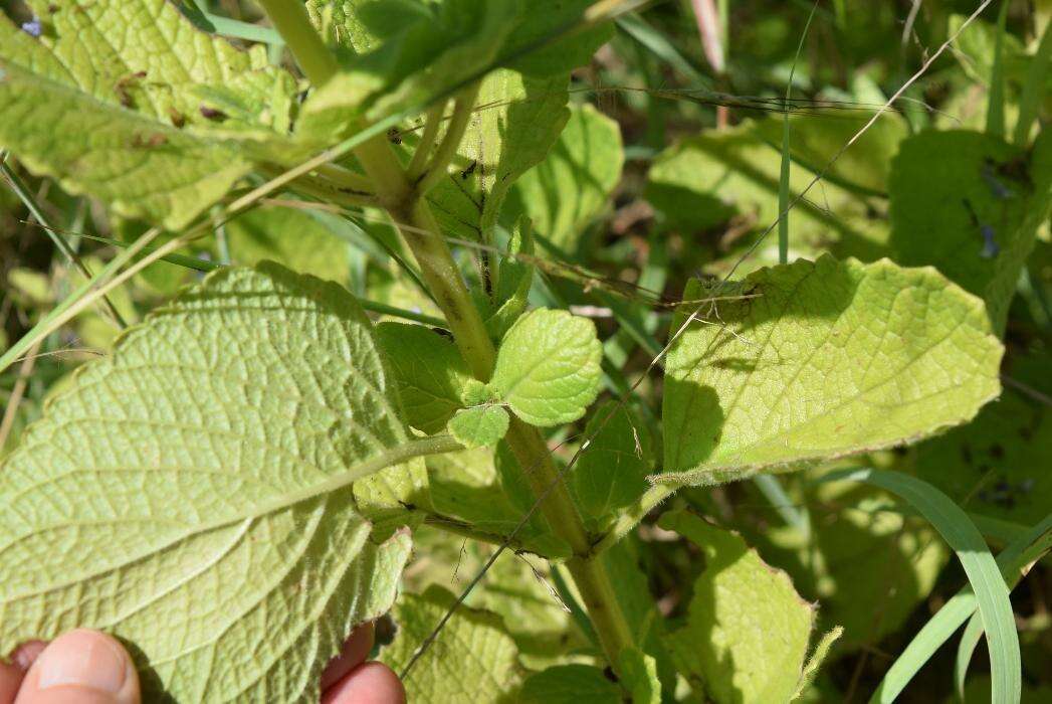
From the lens, pixel (126,540) is about 273mm away.
Measured from the camera, pixel (2,476) is 270mm away.
The pair of young leaves at pixel (516,382) appears at a camera distance of 277mm.
In camera coordinates, the green leaf at pixel (818,366) has a depth of 294mm.
Pixel (341,306) has a depth from the camera of 281mm.
